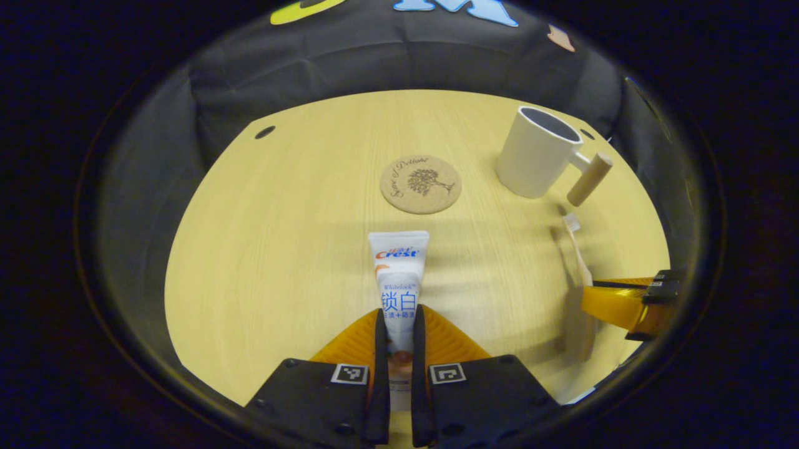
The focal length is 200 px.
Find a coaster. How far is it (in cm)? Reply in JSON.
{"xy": [420, 179], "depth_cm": 23.7}
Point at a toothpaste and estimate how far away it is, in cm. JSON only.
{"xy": [397, 247], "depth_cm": 14.6}
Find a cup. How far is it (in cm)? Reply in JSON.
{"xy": [542, 142], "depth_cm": 14.5}
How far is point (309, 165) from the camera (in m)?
0.270
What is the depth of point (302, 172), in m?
0.262
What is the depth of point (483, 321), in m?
0.152
